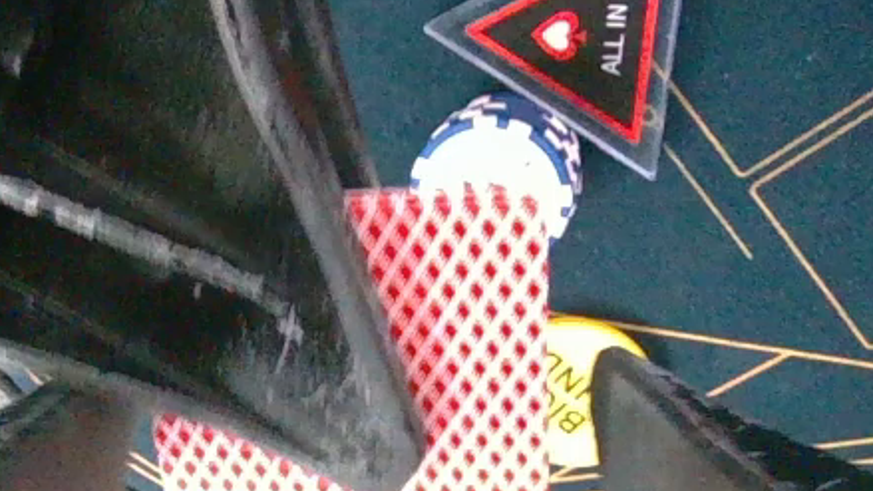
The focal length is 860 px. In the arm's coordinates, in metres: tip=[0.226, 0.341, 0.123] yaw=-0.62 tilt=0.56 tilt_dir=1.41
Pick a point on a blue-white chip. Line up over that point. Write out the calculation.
Blue-white chip: at (500, 144)
Where the gripper would land: (358, 358)
Offset right in the image ≈ 0.014 m
Offset up in the image ≈ 0.018 m
Image right, in the arm's axes = (cos(yaw), sin(yaw)) = (cos(-0.62), sin(-0.62)) = (0.814, -0.581)
Image up, in the arm's axes = (-sin(yaw), cos(yaw)) = (0.581, 0.814)
Move = offset right × image right + offset up × image up = 0.014 × (0.814, -0.581) + 0.018 × (0.581, 0.814) = (0.022, 0.007) m
New position = tip + move = (0.226, 0.341) + (0.022, 0.007) = (0.248, 0.348) m
Length of the move = √(0.022² + 0.007²) = 0.023 m
Lined up to begin with (within 0.02 m)? 0.023 ≥ 0.02, so no
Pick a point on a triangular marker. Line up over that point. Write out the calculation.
Triangular marker: at (569, 36)
Where the gripper would land: (358, 358)
Offset right in the image ≈ 0.027 m
Offset up in the image ≈ 0.041 m
Image right, in the arm's axes = (cos(yaw), sin(yaw)) = (cos(-0.62), sin(-0.62)) = (0.814, -0.581)
Image up, in the arm's axes = (-sin(yaw), cos(yaw)) = (0.581, 0.814)
Move = offset right × image right + offset up × image up = 0.027 × (0.814, -0.581) + 0.041 × (0.581, 0.814) = (0.046, 0.018) m
New position = tip + move = (0.226, 0.341) + (0.046, 0.018) = (0.272, 0.359) m
Length of the move = √(0.046² + 0.018²) = 0.049 m
Lined up to begin with (within 0.02 m)? 0.049 ≥ 0.02, so no
